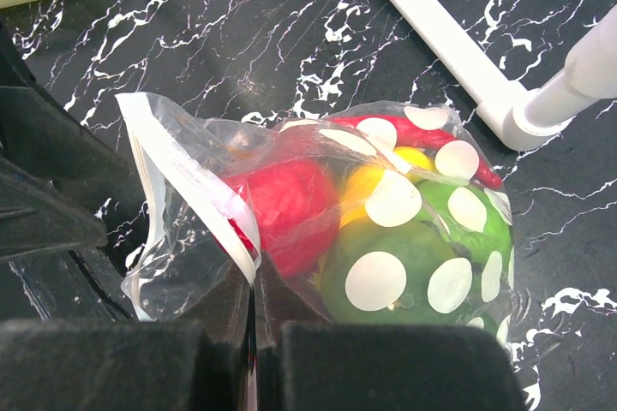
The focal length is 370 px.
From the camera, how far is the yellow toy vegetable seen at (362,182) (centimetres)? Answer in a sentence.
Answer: It's about 17.1 centimetres away.
